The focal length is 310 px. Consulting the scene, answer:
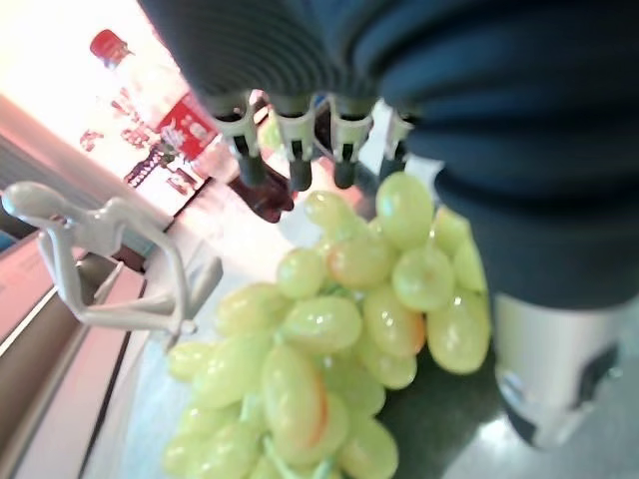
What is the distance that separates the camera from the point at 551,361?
63 mm

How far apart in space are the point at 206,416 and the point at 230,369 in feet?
0.07

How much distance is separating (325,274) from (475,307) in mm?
60

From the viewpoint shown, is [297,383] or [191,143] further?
[191,143]

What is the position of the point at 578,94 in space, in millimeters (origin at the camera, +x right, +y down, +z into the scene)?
(33, -21, 40)

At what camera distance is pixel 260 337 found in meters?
0.13

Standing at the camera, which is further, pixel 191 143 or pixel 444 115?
pixel 191 143

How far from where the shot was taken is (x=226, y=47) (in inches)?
2.68

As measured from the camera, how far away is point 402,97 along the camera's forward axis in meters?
0.06

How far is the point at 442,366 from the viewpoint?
0.394ft

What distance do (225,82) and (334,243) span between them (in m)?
0.07

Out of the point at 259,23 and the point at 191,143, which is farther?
the point at 191,143

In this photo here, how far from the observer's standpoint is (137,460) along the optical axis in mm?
253

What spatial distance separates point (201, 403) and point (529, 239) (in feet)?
0.41

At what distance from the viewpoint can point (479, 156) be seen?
4.9 centimetres

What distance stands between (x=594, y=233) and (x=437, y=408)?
9.3 centimetres

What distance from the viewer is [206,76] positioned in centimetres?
7.8

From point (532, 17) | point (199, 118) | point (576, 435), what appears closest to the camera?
point (532, 17)

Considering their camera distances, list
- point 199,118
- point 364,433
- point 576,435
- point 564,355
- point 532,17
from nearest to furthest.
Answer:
point 532,17 < point 564,355 < point 576,435 < point 364,433 < point 199,118

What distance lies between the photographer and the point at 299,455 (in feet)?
0.35

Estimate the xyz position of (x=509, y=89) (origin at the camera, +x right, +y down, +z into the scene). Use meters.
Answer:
(0.026, -0.024, 0.043)

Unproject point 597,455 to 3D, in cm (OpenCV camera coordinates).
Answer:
(7.2, 5.2, 8.2)

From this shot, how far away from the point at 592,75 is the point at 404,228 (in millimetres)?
89
